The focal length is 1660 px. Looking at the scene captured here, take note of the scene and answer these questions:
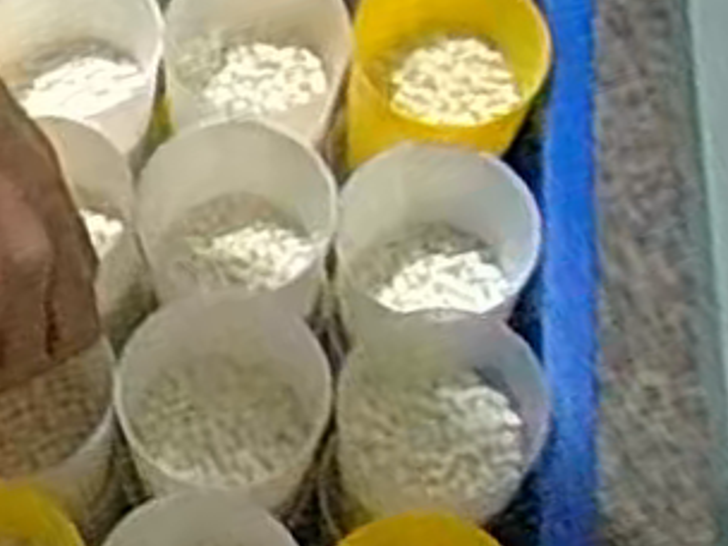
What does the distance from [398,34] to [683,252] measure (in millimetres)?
541

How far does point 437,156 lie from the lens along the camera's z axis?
58.8 centimetres

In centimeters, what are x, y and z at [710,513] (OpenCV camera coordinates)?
(21.0, 14.8, 105.6)

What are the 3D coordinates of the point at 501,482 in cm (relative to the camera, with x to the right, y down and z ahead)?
(4.3, 6.6, 53.3)

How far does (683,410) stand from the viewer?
3.564 feet

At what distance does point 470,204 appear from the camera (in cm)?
58.7

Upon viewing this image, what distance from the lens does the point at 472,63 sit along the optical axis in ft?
1.947

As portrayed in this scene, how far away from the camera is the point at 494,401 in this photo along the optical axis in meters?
0.544

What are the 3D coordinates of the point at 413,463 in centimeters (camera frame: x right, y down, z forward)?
(1.5, 6.0, 53.3)

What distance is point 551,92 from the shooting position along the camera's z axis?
57.2cm

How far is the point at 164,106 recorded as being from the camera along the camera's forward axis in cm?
58.2

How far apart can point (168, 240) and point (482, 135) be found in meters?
0.115

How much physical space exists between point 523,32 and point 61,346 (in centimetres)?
19.8

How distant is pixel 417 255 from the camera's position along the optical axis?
0.584 metres

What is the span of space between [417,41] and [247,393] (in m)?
0.139

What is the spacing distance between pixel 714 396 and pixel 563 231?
50.0cm

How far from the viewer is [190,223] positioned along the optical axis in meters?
0.577
